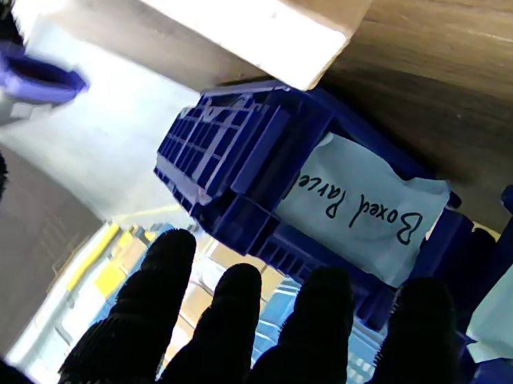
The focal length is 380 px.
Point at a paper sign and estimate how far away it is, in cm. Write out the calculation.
Location: (366, 212)
Opposite edges: (336, 252), (386, 162)
Size in the image = √((386 − 336)² + (252 − 162)²) = 103 px
Physical size ≈ 8.5 cm
Depth = focal length × physical size / size in the image = 380 × 8.5 / 103 = 31.4 cm
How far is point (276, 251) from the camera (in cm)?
29.5
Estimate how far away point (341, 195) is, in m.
0.31
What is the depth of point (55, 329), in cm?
69.0
